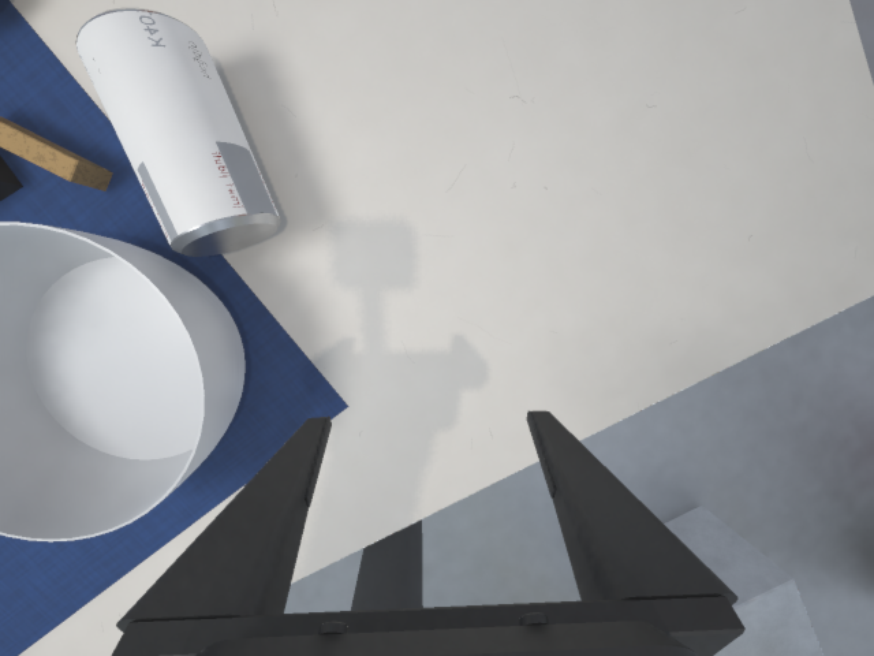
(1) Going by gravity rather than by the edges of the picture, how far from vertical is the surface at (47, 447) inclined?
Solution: about 16°
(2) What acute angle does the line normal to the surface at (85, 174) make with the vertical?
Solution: about 90°
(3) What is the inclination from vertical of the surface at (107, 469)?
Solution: about 18°
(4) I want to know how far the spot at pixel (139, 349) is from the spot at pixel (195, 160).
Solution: about 6 in
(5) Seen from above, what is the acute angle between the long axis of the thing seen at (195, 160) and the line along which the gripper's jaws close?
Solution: about 70°
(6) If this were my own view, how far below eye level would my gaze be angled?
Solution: about 82°
